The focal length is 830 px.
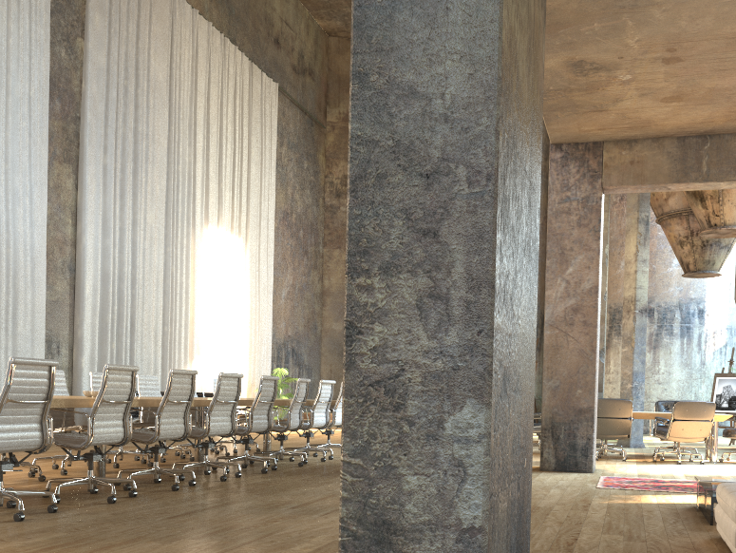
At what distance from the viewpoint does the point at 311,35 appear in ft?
82.8

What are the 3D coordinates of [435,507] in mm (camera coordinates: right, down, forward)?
(193, 659, 2323)

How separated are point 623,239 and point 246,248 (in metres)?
10.2

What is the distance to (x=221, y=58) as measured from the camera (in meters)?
19.4

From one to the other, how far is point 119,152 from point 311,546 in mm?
12310

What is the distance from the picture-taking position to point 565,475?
9094 millimetres

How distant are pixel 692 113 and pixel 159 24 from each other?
1124 cm

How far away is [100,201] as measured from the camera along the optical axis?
14752 millimetres

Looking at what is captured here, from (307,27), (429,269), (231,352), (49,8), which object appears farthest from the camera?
(307,27)

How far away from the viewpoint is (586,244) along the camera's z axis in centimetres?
988

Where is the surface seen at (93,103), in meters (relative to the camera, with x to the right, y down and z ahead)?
(-4.61, -2.85, 14.82)

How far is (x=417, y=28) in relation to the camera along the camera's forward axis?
8.34 feet

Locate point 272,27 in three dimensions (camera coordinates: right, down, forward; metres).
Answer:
(-2.42, -6.20, 22.54)

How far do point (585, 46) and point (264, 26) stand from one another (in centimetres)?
1582

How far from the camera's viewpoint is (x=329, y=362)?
25215mm

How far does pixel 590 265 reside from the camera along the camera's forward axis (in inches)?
387

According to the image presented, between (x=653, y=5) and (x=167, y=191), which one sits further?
(x=167, y=191)

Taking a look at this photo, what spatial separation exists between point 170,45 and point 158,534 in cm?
1422

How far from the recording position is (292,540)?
15.1 feet

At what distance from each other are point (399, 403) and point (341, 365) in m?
23.1

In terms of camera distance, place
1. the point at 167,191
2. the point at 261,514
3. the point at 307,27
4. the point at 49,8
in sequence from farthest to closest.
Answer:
the point at 307,27, the point at 167,191, the point at 49,8, the point at 261,514

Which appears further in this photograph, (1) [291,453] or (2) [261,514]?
(1) [291,453]
